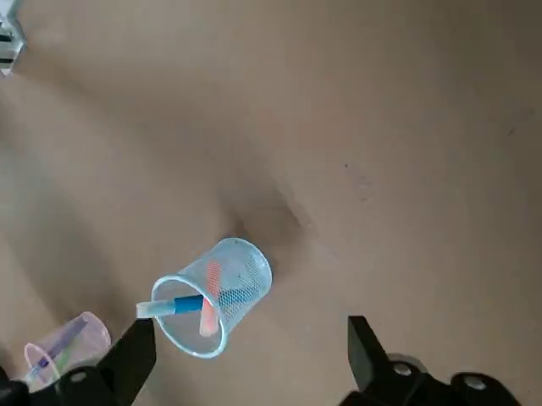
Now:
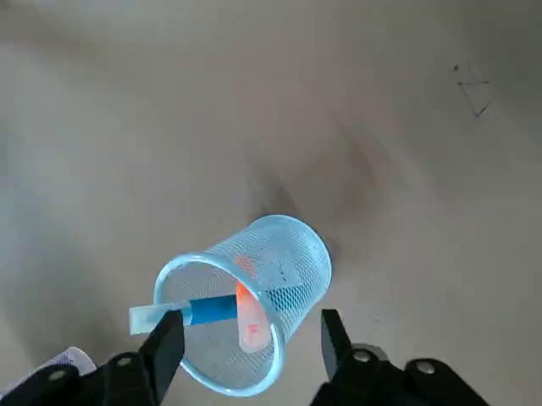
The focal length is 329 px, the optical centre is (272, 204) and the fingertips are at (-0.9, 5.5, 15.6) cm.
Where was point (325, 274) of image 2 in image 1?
[268, 281]
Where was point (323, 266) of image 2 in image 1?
[267, 276]
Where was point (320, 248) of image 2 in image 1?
[265, 264]
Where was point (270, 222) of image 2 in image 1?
[229, 245]
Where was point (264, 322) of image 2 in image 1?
[215, 319]
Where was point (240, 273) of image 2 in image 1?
[204, 288]
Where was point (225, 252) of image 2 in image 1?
[196, 273]
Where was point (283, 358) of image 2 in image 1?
[227, 340]
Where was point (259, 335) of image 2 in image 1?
[211, 327]
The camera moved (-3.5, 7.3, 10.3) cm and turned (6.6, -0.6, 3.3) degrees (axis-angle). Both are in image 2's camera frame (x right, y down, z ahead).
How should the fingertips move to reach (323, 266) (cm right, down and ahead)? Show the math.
Same point in image 1: (267, 276)
Lens distortion: small
Corrected for the turn = (267, 276) rotated by (-6.6, 0.6, -3.3) degrees = (276, 317)
Shift in y = 317 - 266 = 51 px
Pixels from centre = 317 - 204 = 113 px
Depth = (focal length * move down - pixels from centre * move ahead) / shift = (329 * 7.3 - 113 * 10.3) / 51 = (2401.7 - 1163.9) / 51 = 1237.8 / 51 = 24.3 cm
Right of the camera = (x - centre x) * depth / focal length = (323 - 272) * 24.3 / 329 = 3.8 cm
Down from the camera = (y - centre y) * depth / focal length = (266 - 204) * 24.3 / 329 = 4.6 cm
From the fingertips = (right, down, depth) - fingertips = (3.8, 4.6, 24.3) - (-0.9, 5.5, 15.6) = (4.7, -0.9, 8.7) cm
Between the fingers? no
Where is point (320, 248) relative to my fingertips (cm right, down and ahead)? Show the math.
Same point in image 1: (265, 264)
Lens distortion: small
Corrected for the turn = (265, 264) rotated by (-6.6, 0.6, -3.3) degrees = (273, 304)
Shift in y = 304 - 248 = 56 px
Pixels from centre = 304 - 204 = 100 px
Depth = (focal length * move down - pixels from centre * move ahead) / shift = (329 * 7.3 - 100 * 10.3) / 56 = (2401.7 - 1030) / 56 = 1371.7 / 56 = 24.5 cm
Right of the camera = (x - centre x) * depth / focal length = (320 - 272) * 24.5 / 329 = 3.6 cm
Down from the camera = (y - centre y) * depth / focal length = (248 - 204) * 24.5 / 329 = 3.3 cm
From the fingertips = (right, down, depth) - fingertips = (3.6, 3.3, 24.5) - (-0.9, 5.5, 15.6) = (4.5, -2.2, 8.9) cm
Between the fingers? no
